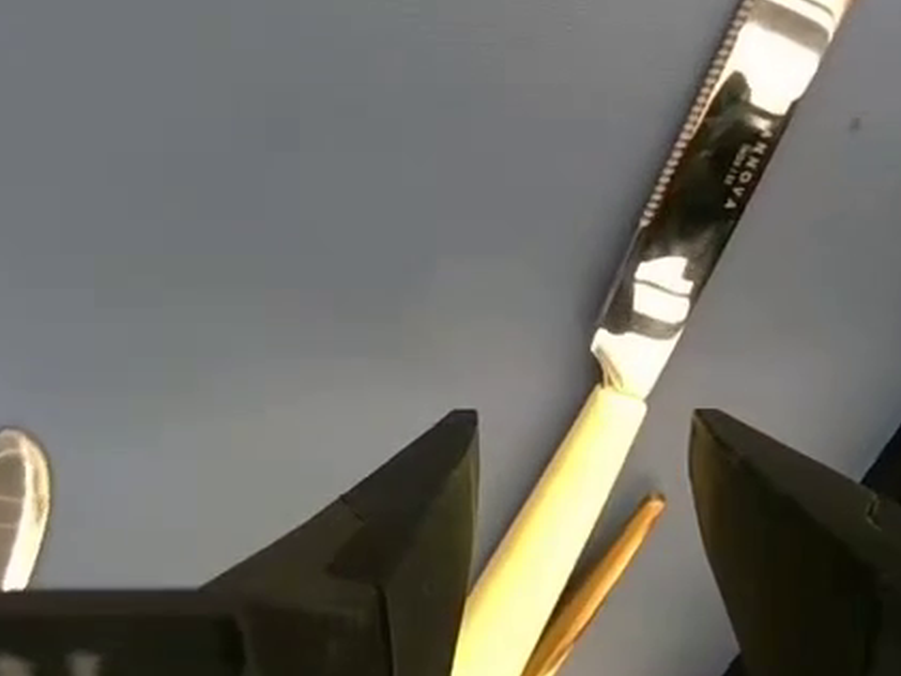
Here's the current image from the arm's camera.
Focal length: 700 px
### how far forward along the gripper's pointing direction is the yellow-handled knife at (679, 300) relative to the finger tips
approximately 3.2cm

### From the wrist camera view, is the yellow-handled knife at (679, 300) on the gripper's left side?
no

